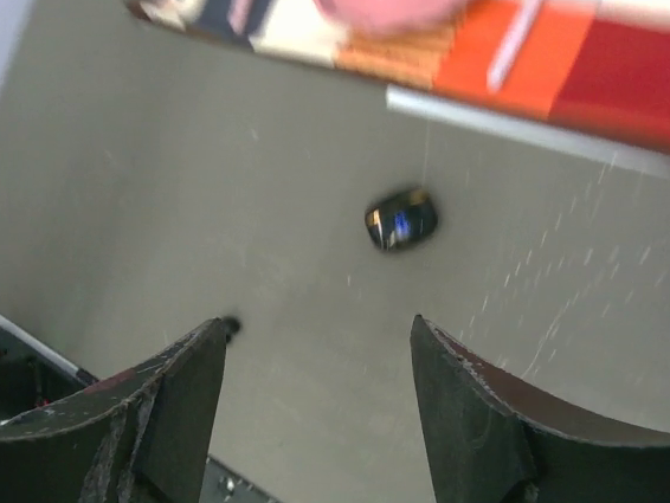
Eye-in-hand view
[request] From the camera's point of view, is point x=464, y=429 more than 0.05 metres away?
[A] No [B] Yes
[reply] B
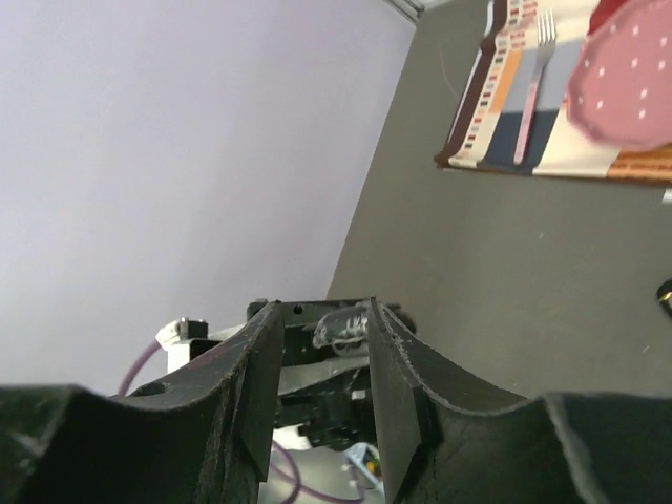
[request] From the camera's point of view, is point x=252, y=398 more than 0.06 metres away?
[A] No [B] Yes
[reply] B
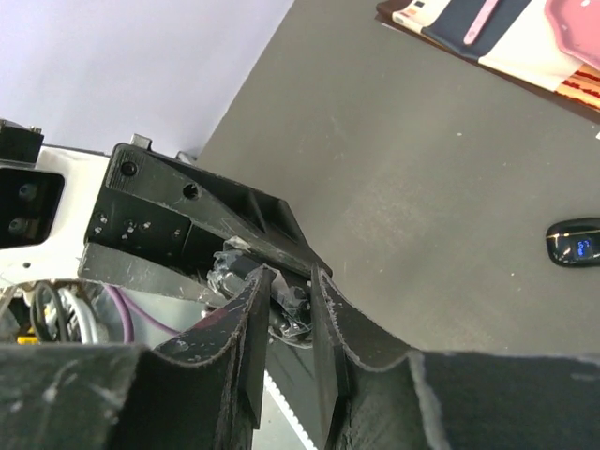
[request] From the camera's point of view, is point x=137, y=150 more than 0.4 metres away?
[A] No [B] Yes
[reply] A
